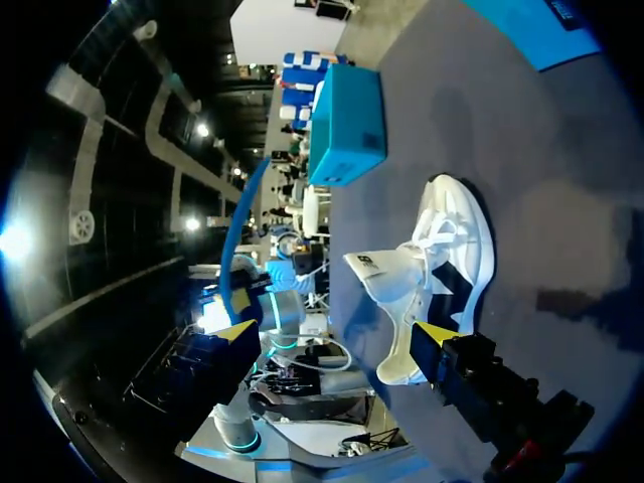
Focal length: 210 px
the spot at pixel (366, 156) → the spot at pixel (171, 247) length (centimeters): 662.4
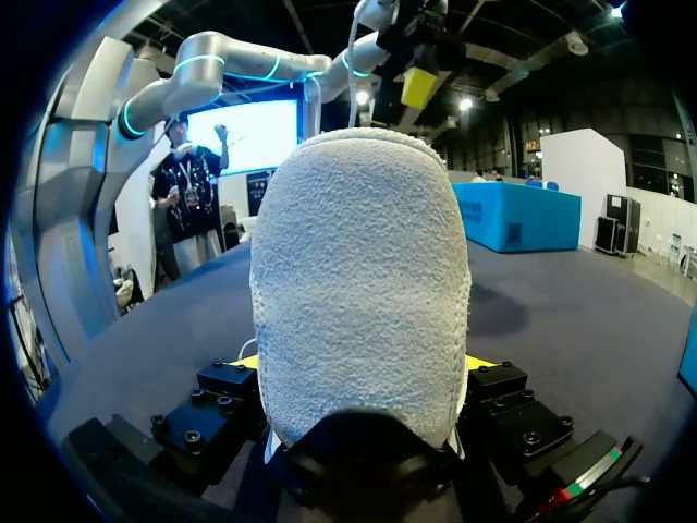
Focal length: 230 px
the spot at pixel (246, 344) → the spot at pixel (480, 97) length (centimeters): 712.0
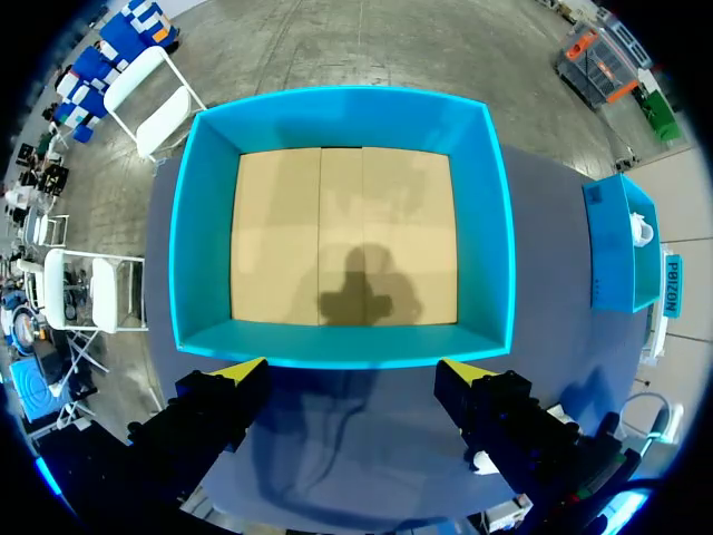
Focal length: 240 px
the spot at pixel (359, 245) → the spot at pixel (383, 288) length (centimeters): 7.1
